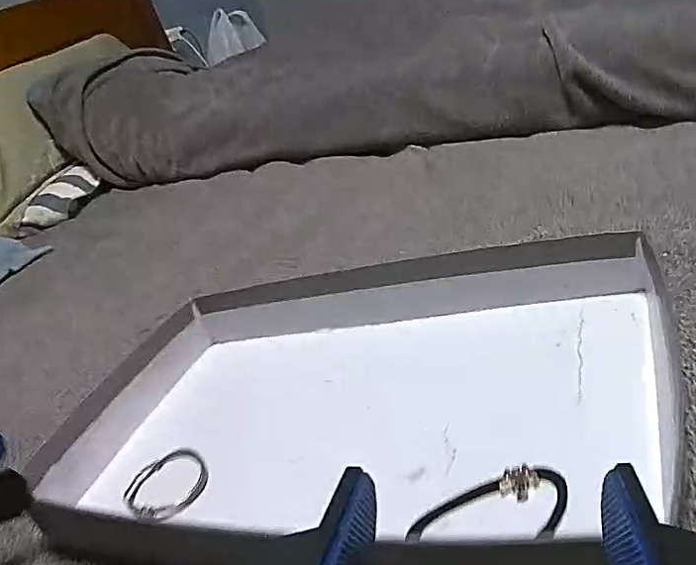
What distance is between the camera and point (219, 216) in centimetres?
72.8

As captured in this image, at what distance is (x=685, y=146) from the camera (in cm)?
48.2

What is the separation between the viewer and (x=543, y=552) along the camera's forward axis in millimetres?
142

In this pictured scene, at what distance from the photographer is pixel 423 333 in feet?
1.08

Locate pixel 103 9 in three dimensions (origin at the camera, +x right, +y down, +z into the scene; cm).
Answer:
(-79.2, -83.7, 165.1)

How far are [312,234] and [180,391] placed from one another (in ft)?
0.75

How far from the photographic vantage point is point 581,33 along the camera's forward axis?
624 mm

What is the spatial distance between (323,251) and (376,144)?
0.30 m

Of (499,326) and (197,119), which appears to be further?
(197,119)

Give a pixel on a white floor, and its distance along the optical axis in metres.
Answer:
(441, 396), 0.275 metres

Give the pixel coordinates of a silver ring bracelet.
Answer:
(166, 484)

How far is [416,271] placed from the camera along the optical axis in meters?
0.34

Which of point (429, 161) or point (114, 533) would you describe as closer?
point (114, 533)

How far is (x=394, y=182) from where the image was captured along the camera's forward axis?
62.8 centimetres

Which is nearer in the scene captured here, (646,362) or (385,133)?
(646,362)

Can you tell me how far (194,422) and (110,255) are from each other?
48.5cm

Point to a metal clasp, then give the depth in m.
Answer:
(520, 483), 0.205 m

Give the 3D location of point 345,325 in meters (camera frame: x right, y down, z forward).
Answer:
(-0.002, 0.025, 0.367)

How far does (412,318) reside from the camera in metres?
0.35

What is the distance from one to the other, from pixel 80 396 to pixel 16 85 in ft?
3.80
